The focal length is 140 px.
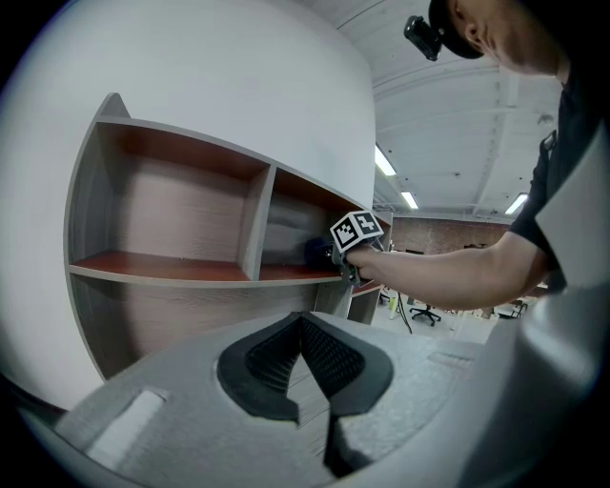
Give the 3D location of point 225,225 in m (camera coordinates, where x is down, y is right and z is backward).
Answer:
(-0.037, -0.183, -0.313)

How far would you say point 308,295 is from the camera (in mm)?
512

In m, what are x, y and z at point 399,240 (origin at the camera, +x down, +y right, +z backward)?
(-0.024, 3.476, -4.625)

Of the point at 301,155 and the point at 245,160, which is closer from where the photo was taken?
the point at 245,160

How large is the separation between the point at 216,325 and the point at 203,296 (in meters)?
0.095

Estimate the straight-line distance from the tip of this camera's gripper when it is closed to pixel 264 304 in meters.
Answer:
0.348

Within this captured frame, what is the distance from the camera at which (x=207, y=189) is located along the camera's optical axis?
27.8 cm

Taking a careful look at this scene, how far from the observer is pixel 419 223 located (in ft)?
13.732

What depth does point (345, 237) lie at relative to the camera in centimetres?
30.0

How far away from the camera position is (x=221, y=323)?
328 millimetres

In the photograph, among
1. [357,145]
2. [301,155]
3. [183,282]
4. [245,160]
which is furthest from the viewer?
[357,145]

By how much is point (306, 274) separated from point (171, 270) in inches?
11.16

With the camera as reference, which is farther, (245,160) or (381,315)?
(381,315)

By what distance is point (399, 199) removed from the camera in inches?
153.32

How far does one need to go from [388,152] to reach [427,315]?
132.71 inches

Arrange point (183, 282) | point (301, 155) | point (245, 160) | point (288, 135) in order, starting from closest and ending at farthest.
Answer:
point (183, 282) → point (245, 160) → point (288, 135) → point (301, 155)

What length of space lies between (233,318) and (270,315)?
11.4 cm

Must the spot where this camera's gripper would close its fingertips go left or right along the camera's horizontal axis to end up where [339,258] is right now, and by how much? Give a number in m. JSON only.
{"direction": "right", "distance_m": 0.075}

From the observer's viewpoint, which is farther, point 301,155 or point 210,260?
point 301,155

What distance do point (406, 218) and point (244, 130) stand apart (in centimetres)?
574.7

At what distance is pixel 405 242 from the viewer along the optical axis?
4.482 metres

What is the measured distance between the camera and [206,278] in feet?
0.643

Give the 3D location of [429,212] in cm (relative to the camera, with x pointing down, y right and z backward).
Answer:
(-98.4, 422.5, -387.6)

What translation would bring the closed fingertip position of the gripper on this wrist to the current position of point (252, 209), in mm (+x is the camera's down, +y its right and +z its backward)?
(-117, -110, -164)

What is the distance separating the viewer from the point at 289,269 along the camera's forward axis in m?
0.374

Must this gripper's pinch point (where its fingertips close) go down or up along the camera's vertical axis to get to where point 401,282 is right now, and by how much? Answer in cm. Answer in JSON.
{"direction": "down", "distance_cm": 2.2}

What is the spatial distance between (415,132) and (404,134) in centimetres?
17.1
